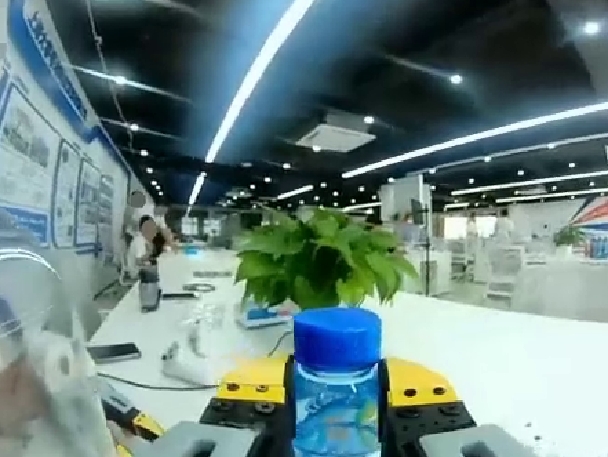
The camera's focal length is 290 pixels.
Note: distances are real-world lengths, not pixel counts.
[INFO] Euclidean distance the point at (112, 235) to the point at (360, 287): 17 feet
[INFO] distance to the point at (441, 37) minus distance to the leafy potted plant at (320, 260): 5 feet
[INFO] the point at (112, 235) distance to camera: 14 feet
[INFO] more remote of the blue cap at (335, 337) and the point at (360, 287): The point at (360, 287)
[INFO] the point at (567, 98) depth: 7 feet
[INFO] the point at (252, 148) depth estimate: 16 feet
